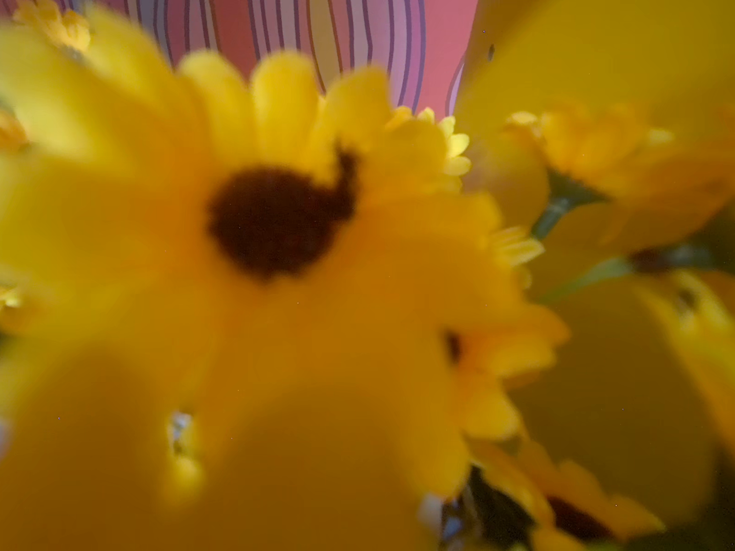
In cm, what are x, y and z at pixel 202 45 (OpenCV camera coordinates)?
(-19.0, -24.6, 33.0)

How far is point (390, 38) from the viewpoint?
346mm

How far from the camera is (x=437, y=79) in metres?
0.376

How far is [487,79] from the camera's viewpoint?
0.149m

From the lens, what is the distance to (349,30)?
0.337 metres

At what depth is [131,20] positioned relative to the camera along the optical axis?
30.7 cm

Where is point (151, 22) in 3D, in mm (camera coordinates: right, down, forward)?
(-239, -261, 310)

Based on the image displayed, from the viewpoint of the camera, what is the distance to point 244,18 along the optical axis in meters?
0.319

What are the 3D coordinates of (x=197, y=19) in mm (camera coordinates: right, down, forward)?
(-186, -261, 314)

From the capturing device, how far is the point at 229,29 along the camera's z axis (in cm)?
32.4

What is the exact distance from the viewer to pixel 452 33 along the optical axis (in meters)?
0.347

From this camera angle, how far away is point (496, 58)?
140mm
